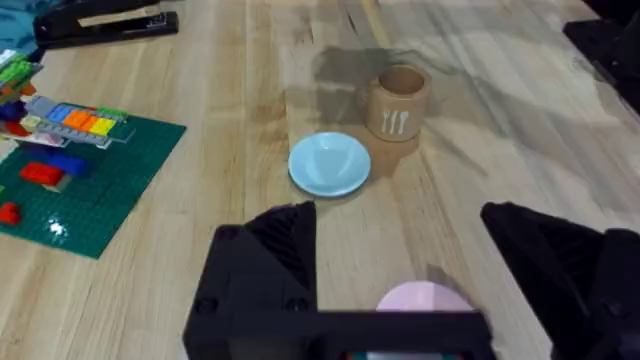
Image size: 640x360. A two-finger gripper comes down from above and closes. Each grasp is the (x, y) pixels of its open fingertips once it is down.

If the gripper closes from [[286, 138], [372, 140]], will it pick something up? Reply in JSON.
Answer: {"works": false, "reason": "slips"}

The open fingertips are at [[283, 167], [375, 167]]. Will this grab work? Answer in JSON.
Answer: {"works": true}

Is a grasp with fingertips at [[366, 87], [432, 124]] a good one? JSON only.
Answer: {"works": true}

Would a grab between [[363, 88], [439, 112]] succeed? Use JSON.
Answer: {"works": true}

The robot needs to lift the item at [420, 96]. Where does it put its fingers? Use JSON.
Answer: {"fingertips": [[356, 100], [436, 112]]}

